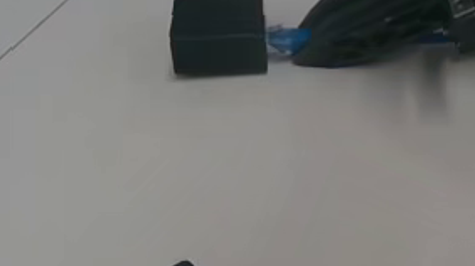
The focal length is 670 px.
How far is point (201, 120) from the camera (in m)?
0.283
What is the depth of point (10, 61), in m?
0.324
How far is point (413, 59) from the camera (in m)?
0.309
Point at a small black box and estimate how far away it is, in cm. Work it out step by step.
Position in the image: (218, 24)
Opposite edges: (170, 31), (264, 28)
Span in the image = sqrt((264 - 170)^2 + (31 - 28)^2) = 94 px
Physical span: about 4.3 cm
Depth = focal length * physical span / span in the image = 670 * 4.3 / 94 = 30.6 cm
